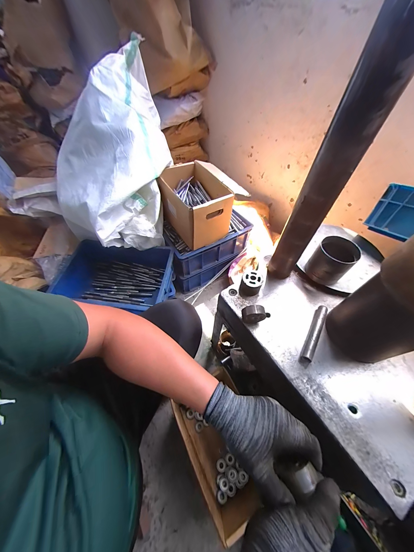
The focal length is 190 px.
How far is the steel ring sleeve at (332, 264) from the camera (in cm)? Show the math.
Edge pixels: (311, 280), (351, 240)
Real size ≈ 14.2 cm
Size in pixels = √((351 − 311)² + (280 − 240)²) = 57 px
Depth = focal length × real size / size in pixels = 190 × 14.2 / 57 = 47.3 cm
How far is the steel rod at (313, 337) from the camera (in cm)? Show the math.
Edge pixels: (323, 305), (304, 362)
Real size ≈ 13.5 cm
Size in pixels = √((323 − 304)² + (362 − 305)²) = 60 px
Depth = focal length × real size / size in pixels = 190 × 13.5 / 60 = 42.8 cm
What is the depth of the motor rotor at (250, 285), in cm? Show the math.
Edge pixels: (251, 270), (250, 296)
Real size ≈ 6.8 cm
Size in pixels = √((251 − 250)² + (296 − 270)²) = 26 px
Depth = focal length × real size / size in pixels = 190 × 6.8 / 26 = 49.7 cm
